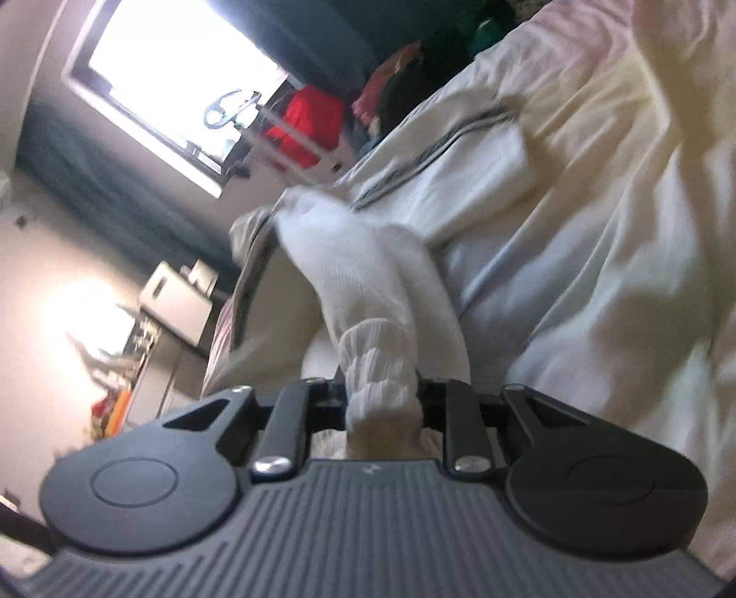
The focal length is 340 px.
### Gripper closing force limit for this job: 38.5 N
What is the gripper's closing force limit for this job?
The gripper's closing force limit is 38.5 N.

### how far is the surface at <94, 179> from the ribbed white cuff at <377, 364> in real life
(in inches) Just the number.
114.6

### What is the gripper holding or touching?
It is holding a piece of white ribbed fabric that looks like part of a garment.

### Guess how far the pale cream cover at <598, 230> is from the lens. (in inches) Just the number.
7.5

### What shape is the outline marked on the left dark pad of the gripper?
An oval

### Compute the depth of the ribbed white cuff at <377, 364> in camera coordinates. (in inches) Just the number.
3.9

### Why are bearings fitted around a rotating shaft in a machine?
Bearings support the shaft and reduce friction so that it can turn smoothly.

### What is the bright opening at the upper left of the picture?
A window

